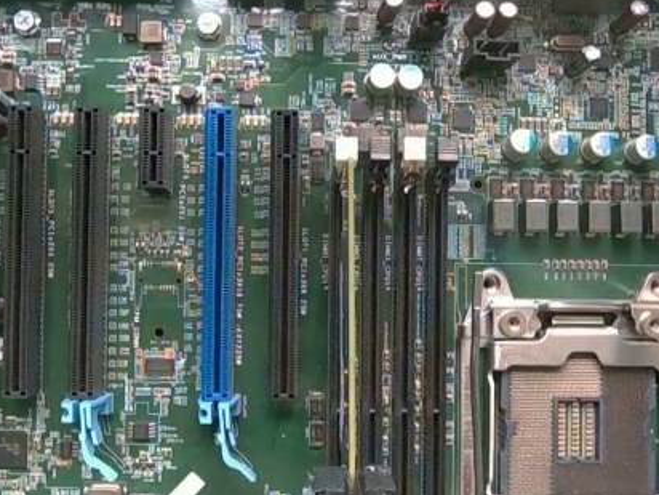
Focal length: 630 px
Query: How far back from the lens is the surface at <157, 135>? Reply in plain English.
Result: About 19.7cm from the camera.
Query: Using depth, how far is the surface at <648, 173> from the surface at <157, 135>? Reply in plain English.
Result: 16.1cm
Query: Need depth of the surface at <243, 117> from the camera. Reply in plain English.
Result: The surface at <243, 117> sits about 20.6cm away.
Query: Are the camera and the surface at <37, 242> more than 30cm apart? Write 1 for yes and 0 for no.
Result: 0
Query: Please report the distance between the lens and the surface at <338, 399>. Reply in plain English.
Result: 20.0cm from the camera.
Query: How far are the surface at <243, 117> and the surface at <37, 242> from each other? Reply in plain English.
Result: Straight line: 7.6cm.
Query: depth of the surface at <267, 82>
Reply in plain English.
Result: Maybe 20.7cm.
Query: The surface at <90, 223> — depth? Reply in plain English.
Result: 19.7cm, roughly.
